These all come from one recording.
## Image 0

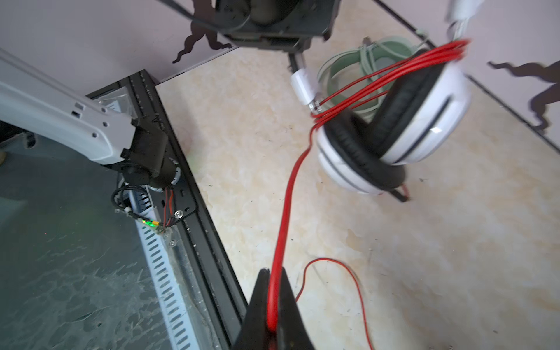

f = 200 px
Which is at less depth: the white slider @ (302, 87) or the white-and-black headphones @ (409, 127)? white-and-black headphones
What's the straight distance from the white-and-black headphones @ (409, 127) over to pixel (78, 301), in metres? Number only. 0.550
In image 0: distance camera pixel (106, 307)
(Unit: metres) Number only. 0.342
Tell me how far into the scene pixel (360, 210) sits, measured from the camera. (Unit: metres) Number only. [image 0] 0.391
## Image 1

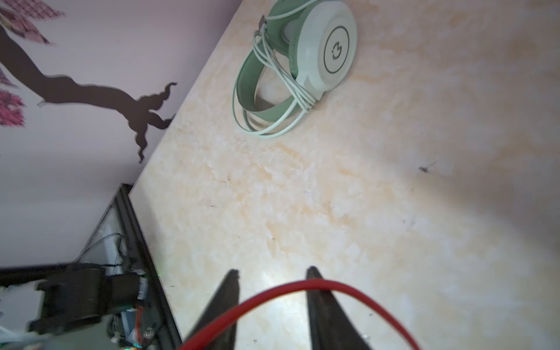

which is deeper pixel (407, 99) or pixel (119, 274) pixel (119, 274)
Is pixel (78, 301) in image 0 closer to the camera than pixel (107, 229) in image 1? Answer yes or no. yes
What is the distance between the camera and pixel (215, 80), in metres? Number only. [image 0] 0.522
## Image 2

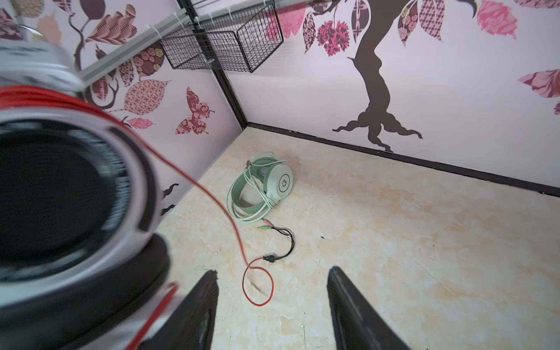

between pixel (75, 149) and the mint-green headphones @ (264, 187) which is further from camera mint-green headphones @ (264, 187)
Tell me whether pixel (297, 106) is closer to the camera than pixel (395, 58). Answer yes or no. no
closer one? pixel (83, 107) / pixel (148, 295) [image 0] pixel (83, 107)
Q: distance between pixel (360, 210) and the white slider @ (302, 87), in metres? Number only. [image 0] 0.282
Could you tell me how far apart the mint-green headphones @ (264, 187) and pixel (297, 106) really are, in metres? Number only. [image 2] 0.326
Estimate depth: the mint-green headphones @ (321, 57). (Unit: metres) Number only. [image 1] 0.245
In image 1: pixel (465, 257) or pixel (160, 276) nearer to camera pixel (465, 257)
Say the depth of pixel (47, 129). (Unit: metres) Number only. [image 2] 0.092
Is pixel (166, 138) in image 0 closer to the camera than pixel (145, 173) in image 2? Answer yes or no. no
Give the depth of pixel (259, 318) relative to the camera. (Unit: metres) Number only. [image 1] 0.272
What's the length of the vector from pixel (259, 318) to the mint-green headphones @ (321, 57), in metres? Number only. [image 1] 0.335
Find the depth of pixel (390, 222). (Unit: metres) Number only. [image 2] 0.468
